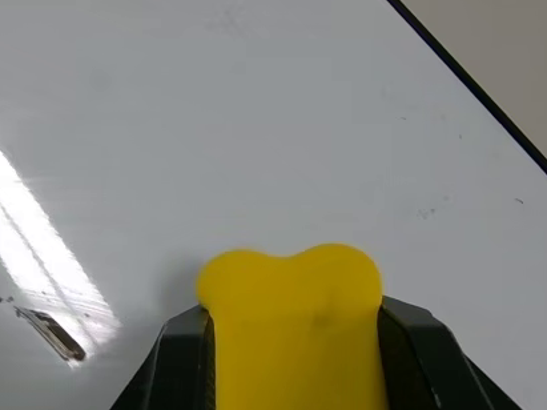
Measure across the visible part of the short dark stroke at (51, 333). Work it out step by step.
Actual span ≈ 1.6 cm
Edge pixels: (26, 308), (80, 361)
Apparent span = √((80 − 26)² + (361 − 308)²) = 76 px
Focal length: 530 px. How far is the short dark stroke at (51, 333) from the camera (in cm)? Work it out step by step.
Distance from the camera = focal length × actual span ÷ apparent span = 530 × 1.6 ÷ 76 = 11.2 cm
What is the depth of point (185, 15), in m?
0.144
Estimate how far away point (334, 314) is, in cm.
8.9
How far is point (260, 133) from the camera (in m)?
0.135
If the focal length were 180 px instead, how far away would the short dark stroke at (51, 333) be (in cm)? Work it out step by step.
Distance from the camera = focal length × actual span ÷ apparent span = 180 × 1.6 ÷ 76 = 3.8 cm
